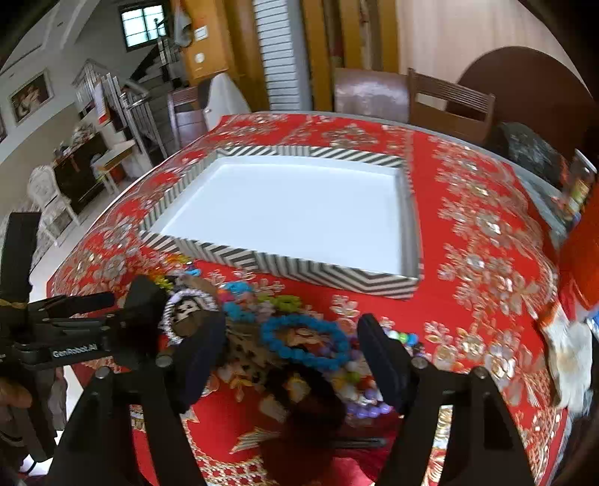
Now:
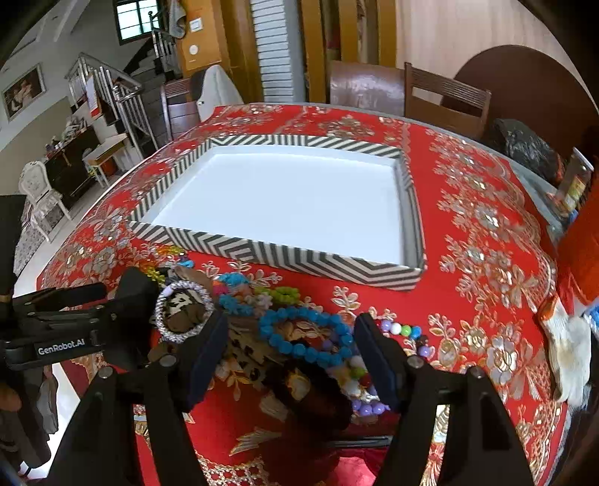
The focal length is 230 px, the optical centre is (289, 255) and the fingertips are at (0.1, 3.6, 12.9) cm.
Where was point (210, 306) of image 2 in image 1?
[216, 313]
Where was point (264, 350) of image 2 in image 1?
[265, 355]
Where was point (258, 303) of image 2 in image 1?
[261, 310]
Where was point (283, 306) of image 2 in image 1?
[285, 313]
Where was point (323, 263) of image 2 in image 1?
[323, 272]
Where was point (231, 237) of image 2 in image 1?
[236, 248]
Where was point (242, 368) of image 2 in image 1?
[245, 372]
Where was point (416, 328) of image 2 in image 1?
[413, 335]
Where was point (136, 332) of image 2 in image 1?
[145, 336]
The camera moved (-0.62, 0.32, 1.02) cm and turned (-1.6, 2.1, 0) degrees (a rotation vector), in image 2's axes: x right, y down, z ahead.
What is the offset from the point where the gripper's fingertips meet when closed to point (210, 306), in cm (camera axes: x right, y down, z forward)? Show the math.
Match in image 1: (216, 313)
Lens distortion: small
Without the rotation = (216, 313) rotated by (1.6, -2.1, 0) degrees = (207, 307)
Shift in x = 207 - 210 = -3 px, too small to triangulate
Depth ≈ 16.4 cm
Right of the camera ≈ -5.9 cm
Down from the camera ≈ 3.8 cm
Offset = (right, down, depth) - fingertips = (-5.9, 3.8, 16.4) - (0.1, 3.6, 12.9) = (-6.0, 0.2, 3.5) cm
Is that point where the fingertips would close? no
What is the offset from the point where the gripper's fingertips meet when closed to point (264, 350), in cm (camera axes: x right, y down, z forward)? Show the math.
Match in image 1: (265, 355)
Lens distortion: small
Without the rotation = (265, 355) rotated by (1.6, -2.1, 0) degrees = (257, 348)
Shift in x = 257 - 264 = -7 px, too small to triangulate
Depth ≈ 14.9 cm
Right of the camera ≈ -1.7 cm
Down from the camera ≈ 6.6 cm
Offset = (right, down, depth) - fingertips = (-1.7, 6.6, 14.9) - (0.1, 3.6, 12.9) = (-1.8, 3.0, 2.0) cm
Is that point where the fingertips would close? no
